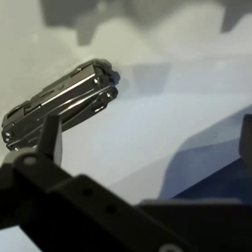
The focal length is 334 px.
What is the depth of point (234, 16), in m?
0.227
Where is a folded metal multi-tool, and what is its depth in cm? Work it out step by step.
Position in the image: (59, 103)
Endpoints: (5, 143), (116, 71)
Span in the image = sqrt((116 - 5)^2 + (143 - 71)^2) = 132 px
Real span: about 9.7 cm
Depth = focal length * real span / span in the image = 334 * 9.7 / 132 = 24.5 cm
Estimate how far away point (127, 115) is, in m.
0.281
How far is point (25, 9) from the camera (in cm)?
20.0
